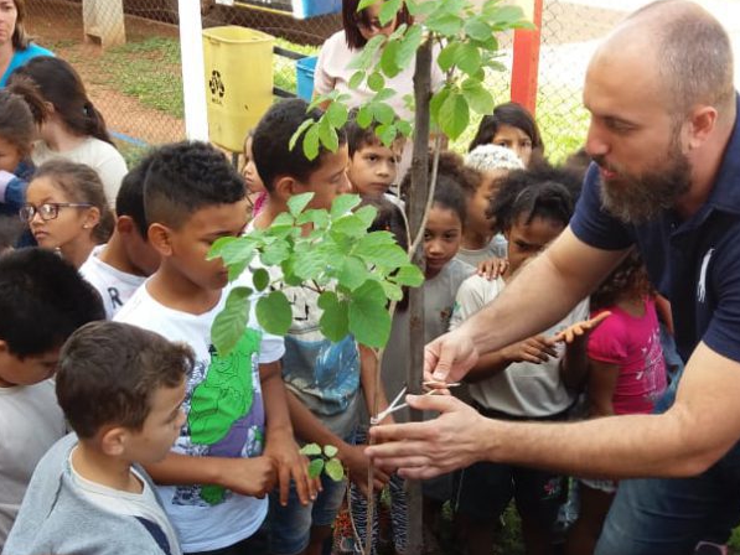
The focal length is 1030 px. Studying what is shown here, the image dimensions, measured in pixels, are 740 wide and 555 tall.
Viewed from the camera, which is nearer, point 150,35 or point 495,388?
point 495,388

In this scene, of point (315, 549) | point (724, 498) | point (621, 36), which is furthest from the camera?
point (315, 549)

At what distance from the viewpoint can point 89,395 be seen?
7.44 ft

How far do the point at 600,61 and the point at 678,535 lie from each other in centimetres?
137

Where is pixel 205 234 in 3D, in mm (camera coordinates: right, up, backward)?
(-435, 113, -2707)

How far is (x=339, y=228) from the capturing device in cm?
190

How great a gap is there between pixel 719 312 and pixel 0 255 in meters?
1.83

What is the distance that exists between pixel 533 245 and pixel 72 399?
1846 millimetres

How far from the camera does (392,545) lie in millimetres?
3956

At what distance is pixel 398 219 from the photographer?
3451mm

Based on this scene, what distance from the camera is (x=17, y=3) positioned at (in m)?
5.15

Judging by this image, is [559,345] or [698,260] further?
[559,345]

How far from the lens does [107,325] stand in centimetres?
236

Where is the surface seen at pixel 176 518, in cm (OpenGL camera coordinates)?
(-52, -65, -273)

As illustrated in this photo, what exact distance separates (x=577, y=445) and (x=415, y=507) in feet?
1.27

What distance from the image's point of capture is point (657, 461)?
2293mm

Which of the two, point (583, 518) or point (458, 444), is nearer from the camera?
point (458, 444)

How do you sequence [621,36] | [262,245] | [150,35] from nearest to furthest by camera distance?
[262,245] → [621,36] → [150,35]

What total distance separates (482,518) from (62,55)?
982 centimetres

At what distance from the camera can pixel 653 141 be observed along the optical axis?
225cm

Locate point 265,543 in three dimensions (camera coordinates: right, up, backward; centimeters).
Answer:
(-31, -79, -303)

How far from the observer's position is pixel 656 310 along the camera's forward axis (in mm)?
3735

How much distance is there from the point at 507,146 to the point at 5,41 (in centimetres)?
250
